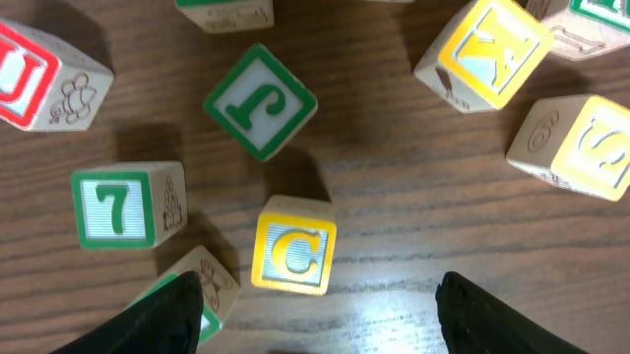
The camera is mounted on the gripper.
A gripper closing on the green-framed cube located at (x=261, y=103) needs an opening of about 3.1 cm.
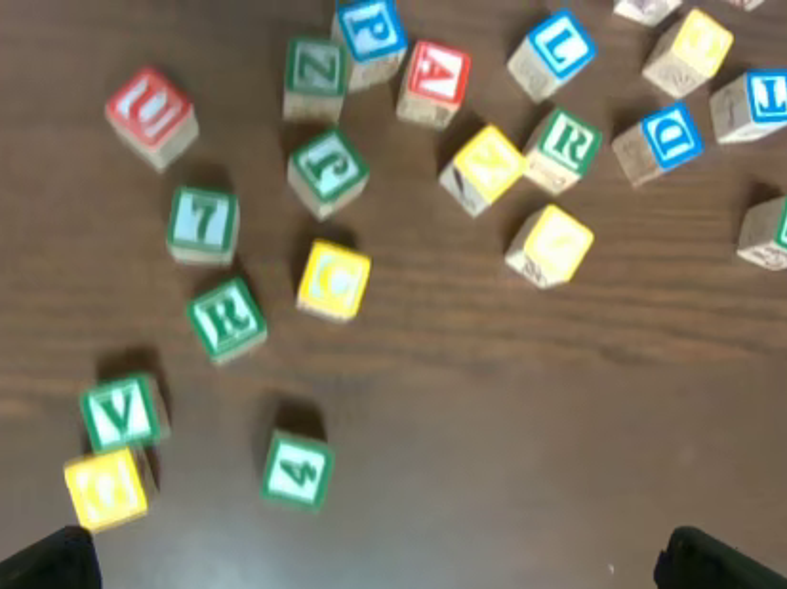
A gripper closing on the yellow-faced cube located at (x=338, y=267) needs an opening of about 2.9 cm.
